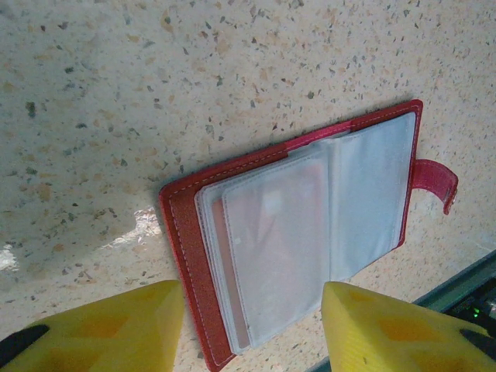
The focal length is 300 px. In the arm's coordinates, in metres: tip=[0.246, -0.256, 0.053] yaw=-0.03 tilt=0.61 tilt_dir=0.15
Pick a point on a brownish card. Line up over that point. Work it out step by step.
Brownish card: at (224, 258)
Spot straight below the gripper: (203, 245)
Error right in the picture: about 0.009 m
Error up in the picture: about -0.009 m
Picture right, in the arm's axes = (cos(yaw), sin(yaw)) = (cos(-0.03), sin(-0.03)) = (1.000, -0.030)
Picture up, in the arm's axes = (-sin(yaw), cos(yaw)) = (0.030, 1.000)
Move = error right * picture right + error up * picture up = 0.009 * (1.000, -0.030) + (-0.009) * (0.030, 1.000) = (0.009, -0.009) m
Target = tip + move = (0.246, -0.256) + (0.009, -0.009) = (0.255, -0.265) m
Length of the move = sqrt(0.009^2 + (-0.009)^2) = 0.013 m
Lined up already (within 0.02 m)? 0.013 < 0.02, so yes
